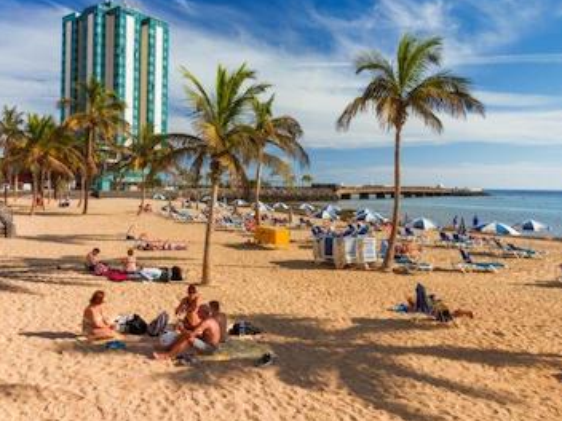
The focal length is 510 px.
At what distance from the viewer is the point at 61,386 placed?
19.8ft

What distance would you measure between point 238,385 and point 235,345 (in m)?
1.47

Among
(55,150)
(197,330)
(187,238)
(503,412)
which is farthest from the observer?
(55,150)

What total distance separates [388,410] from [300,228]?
26.7 m

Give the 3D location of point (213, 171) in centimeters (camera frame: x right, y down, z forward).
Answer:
(-171, -99, 1257)

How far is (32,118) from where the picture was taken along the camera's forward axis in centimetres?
3461

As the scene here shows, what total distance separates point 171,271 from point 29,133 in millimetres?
27682

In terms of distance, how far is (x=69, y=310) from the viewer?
974cm

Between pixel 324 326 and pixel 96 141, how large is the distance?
3840cm

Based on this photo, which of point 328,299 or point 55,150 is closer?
point 328,299

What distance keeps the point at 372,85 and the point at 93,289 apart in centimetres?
1006

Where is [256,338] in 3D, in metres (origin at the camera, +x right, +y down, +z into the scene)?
(-0.42, 2.10, 8.43)

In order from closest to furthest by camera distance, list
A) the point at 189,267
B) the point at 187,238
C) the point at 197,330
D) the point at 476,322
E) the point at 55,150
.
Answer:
the point at 197,330 → the point at 476,322 → the point at 189,267 → the point at 187,238 → the point at 55,150

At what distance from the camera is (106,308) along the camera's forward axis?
396 inches

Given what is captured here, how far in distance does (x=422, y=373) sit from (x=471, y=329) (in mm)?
3086

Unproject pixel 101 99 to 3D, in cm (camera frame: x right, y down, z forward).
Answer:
(-1290, -797, 3553)

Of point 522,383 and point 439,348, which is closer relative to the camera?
point 522,383

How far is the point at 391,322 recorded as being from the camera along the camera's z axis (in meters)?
10.1

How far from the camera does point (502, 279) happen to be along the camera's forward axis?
53.3 feet

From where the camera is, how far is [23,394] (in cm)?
574

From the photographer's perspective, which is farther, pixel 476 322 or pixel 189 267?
pixel 189 267

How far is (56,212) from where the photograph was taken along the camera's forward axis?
1457 inches

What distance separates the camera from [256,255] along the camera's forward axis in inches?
758
